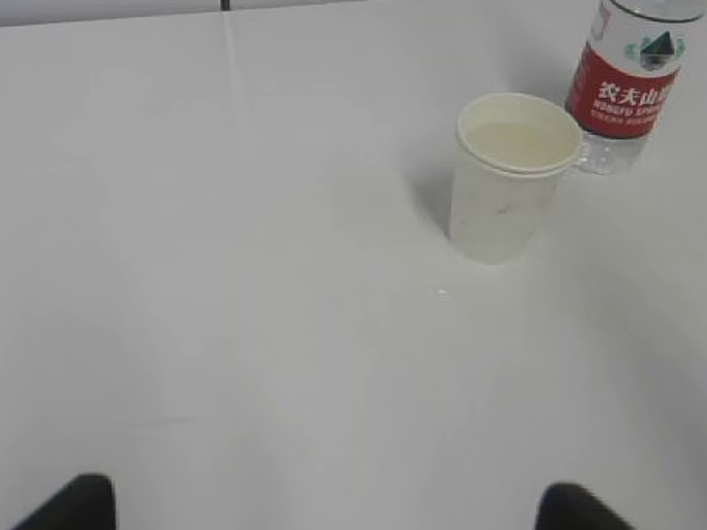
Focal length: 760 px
- Find the true width of the cup. Report lengths in inches. Digits only.
= 2.4
- how long is the cup
Report lengths in inches. Digits only.
= 4.0
